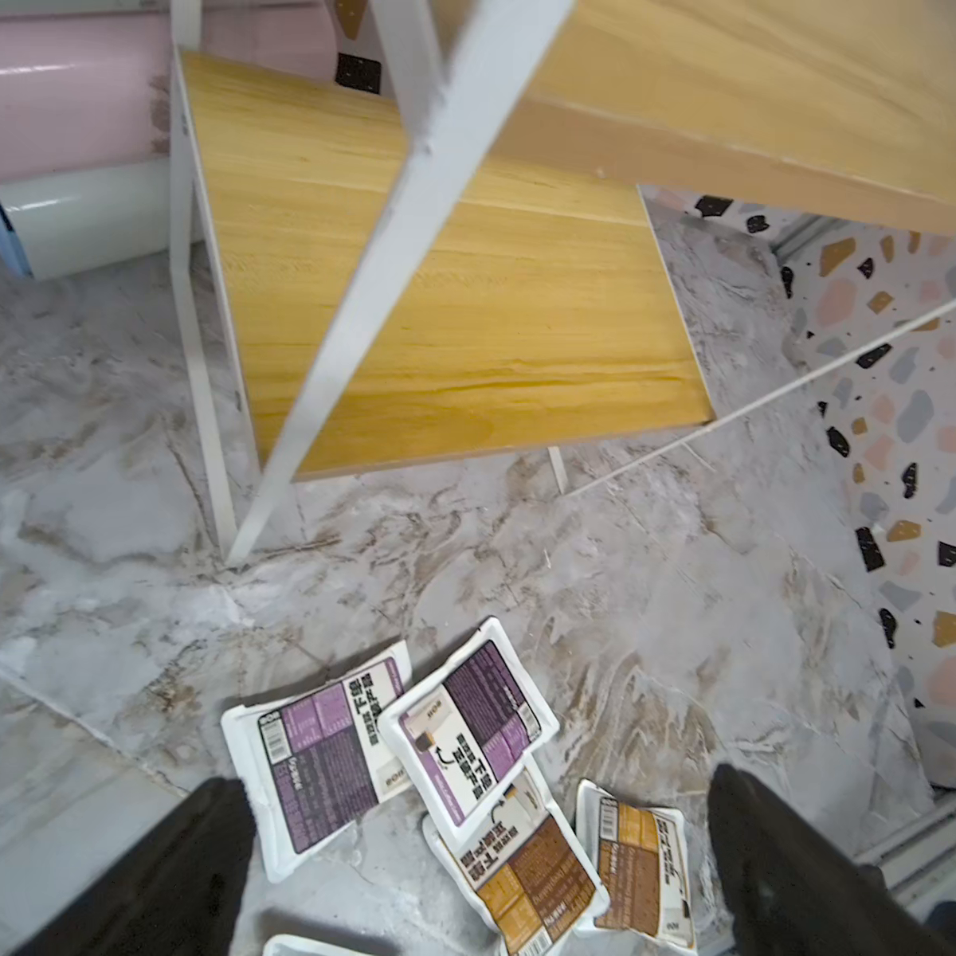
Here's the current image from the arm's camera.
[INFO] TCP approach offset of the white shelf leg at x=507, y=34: 2.5 centimeters
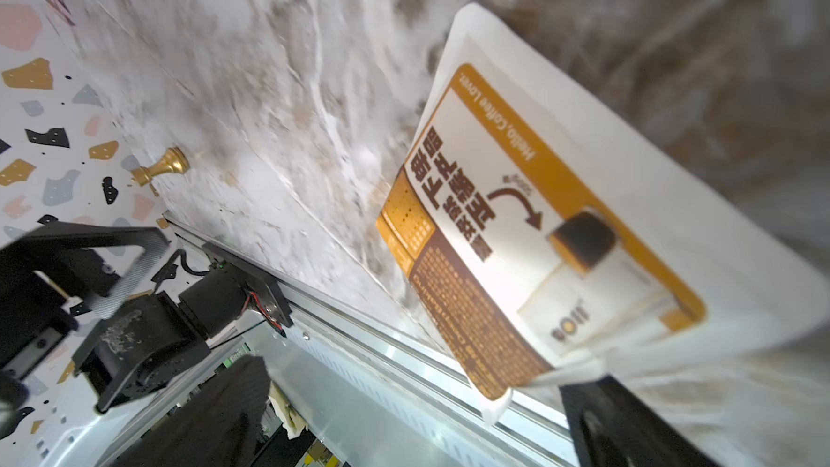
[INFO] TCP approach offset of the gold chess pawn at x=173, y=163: 24.2 centimeters
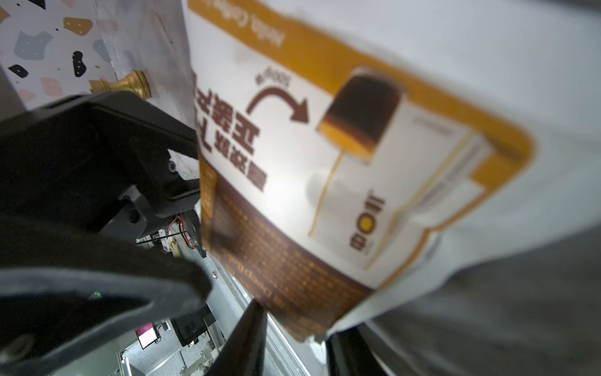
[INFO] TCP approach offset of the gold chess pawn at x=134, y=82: 17.7 centimeters
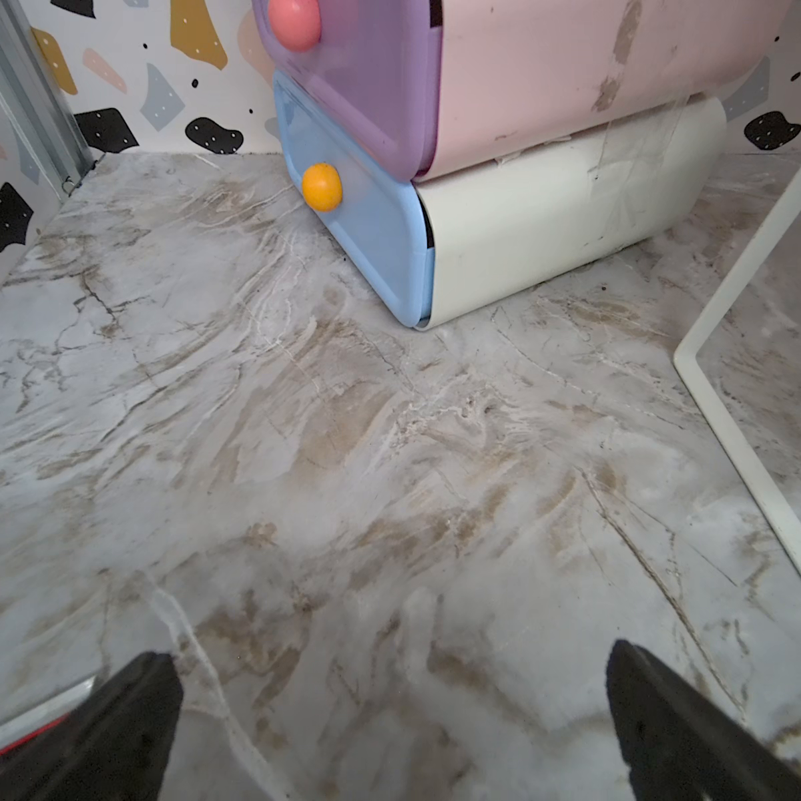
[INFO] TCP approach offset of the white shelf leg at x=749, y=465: 10.6 centimeters
